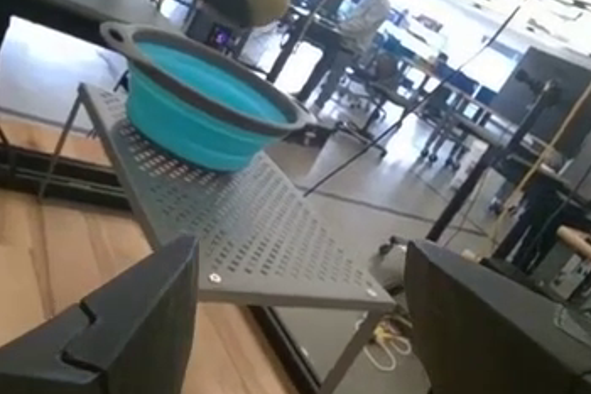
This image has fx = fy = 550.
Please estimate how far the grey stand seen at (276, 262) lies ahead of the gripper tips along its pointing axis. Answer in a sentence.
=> The grey stand seen at (276, 262) is 29.4 centimeters ahead.
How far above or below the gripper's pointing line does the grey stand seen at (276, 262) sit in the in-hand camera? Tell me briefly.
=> Just 17.7 centimeters down.
